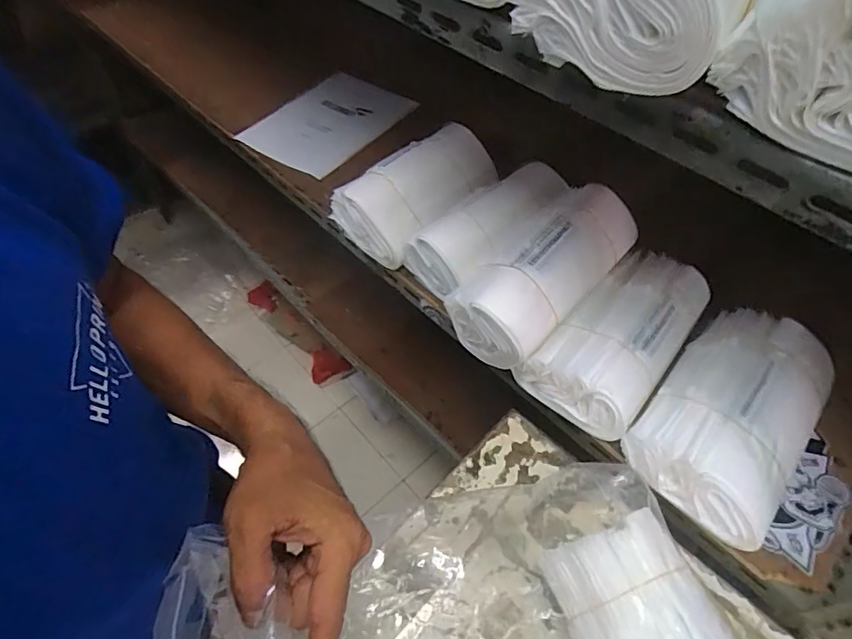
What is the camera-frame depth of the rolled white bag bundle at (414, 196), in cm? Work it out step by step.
Edges: (352, 242), (473, 133)
Actual size across the line of sight: about 25.8 cm
Size in pixels = sqrt((473 - 352)^2 + (242 - 133)^2) = 163 px
Focal length: about 500 px
Distance = focal length * actual size / size in pixels = 500 * 25.8 / 163 = 79.1 cm
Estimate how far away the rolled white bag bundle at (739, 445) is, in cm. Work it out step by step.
Edges: (808, 329), (681, 511)
Actual size across the line of sight: about 25.6 cm
Size in pixels = sqrt((808 - 681)^2 + (511 - 329)^2) = 222 px
Distance = focal length * actual size / size in pixels = 500 * 25.6 / 222 = 57.7 cm
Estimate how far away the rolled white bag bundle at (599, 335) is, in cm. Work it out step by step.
Edges: (671, 257), (559, 414)
Actual size across the line of sight: about 24.4 cm
Size in pixels = sqrt((671 - 559)^2 + (414 - 257)^2) = 193 px
Distance = focal length * actual size / size in pixels = 500 * 24.4 / 193 = 63.2 cm
